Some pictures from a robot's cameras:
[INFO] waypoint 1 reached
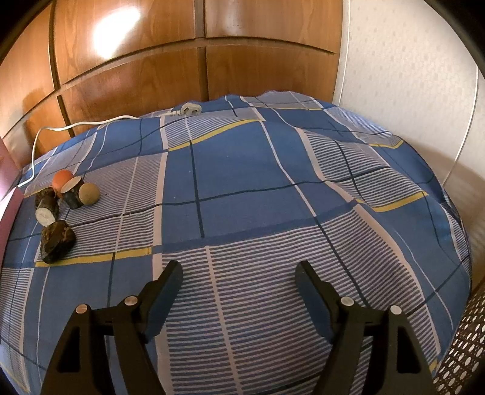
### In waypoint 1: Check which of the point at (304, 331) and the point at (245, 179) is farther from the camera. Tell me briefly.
It would be the point at (245, 179).

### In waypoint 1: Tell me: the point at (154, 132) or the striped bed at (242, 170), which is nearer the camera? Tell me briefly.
The striped bed at (242, 170) is the nearer one.

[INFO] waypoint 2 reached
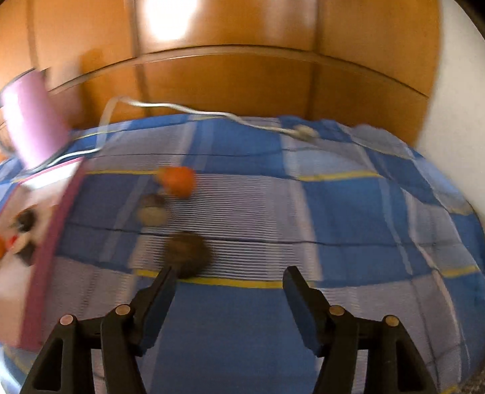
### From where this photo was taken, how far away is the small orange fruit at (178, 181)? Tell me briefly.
It's 0.216 m away.

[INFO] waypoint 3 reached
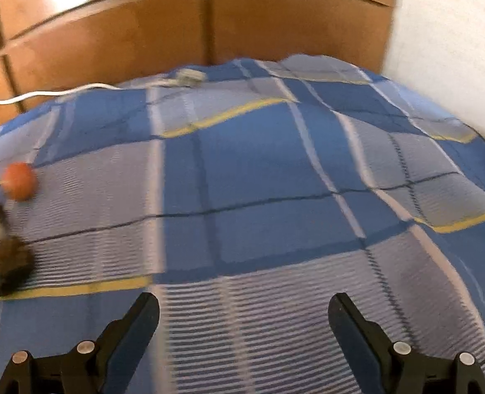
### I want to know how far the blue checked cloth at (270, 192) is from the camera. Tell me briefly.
About 0.178 m.

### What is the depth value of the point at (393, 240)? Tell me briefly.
It's roughly 0.143 m from the lens.

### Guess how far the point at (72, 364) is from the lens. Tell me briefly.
I'd estimate 0.050 m.

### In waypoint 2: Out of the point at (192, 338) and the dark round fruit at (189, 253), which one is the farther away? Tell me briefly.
The dark round fruit at (189, 253).

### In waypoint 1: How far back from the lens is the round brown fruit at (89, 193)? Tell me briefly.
The camera is 0.152 m from the round brown fruit at (89, 193).

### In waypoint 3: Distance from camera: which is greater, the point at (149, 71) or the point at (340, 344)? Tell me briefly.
The point at (149, 71) sits farther back.

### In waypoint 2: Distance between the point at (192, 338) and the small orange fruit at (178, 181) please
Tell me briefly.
My estimate is 0.158 m.

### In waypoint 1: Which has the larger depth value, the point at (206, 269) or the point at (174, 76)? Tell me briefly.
Looks like the point at (174, 76).

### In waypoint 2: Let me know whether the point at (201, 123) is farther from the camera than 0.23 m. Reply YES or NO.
YES

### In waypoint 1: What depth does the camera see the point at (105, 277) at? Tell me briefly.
0.107 m.

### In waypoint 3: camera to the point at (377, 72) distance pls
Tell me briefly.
The depth is 0.465 m.

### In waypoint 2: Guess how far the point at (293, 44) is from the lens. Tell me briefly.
It's about 0.324 m away.

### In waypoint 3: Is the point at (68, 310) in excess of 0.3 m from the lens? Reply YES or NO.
NO

